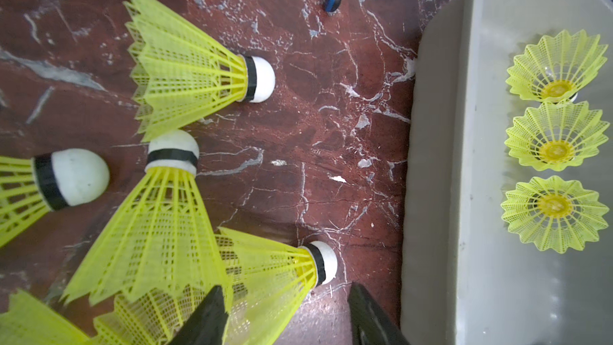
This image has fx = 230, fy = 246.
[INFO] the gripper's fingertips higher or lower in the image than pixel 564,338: Higher.
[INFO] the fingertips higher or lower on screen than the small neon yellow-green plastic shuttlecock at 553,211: Lower.
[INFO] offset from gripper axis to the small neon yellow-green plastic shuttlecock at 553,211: 27 centimetres right / 5 centimetres down.
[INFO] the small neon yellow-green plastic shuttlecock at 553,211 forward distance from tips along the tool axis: 12 centimetres.
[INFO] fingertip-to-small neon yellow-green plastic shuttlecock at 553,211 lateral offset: 27 centimetres right.
